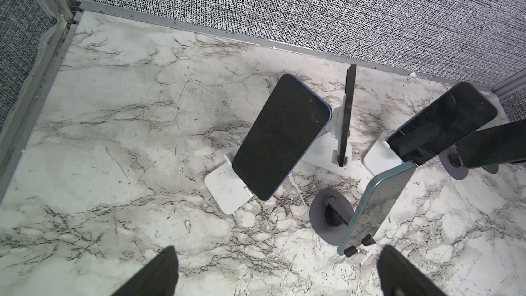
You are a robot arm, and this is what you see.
Would the white stand at pixel (228,187) need to move right or left in this photo to end up aligned with the gripper?
Options: right | left
right
Is the gripper misaligned with the blue-edged phone by more than 1 cm?
Options: No | Yes
Yes
Advancing 9.4 cm: do the gripper fingertips pass the white stand at pixel (228,187)?
Options: Yes | No
No
Going by the picture alone, is the white stand at pixel (228,187) up or down from the blue-edged phone? One word.
Options: down | up
down
